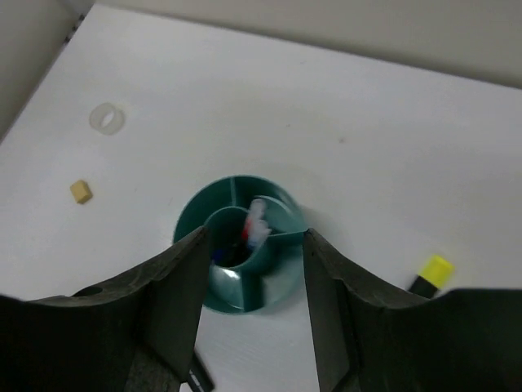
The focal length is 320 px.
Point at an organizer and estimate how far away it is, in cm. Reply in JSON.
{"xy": [269, 286], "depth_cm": 38.6}
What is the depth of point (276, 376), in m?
0.370
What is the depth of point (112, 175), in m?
0.495
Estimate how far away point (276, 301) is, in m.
0.391
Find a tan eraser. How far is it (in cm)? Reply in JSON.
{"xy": [80, 191], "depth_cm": 48.5}
